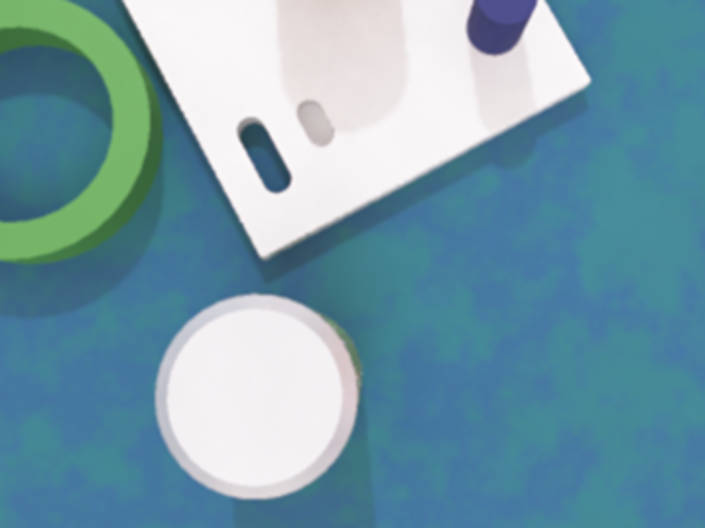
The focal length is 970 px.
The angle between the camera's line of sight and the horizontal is 85 degrees.
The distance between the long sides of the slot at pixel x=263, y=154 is 0.5 inches.
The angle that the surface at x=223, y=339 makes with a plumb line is 90 degrees.
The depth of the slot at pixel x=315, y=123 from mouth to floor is 0.3 inches.
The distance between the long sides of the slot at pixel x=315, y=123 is 0.4 inches.
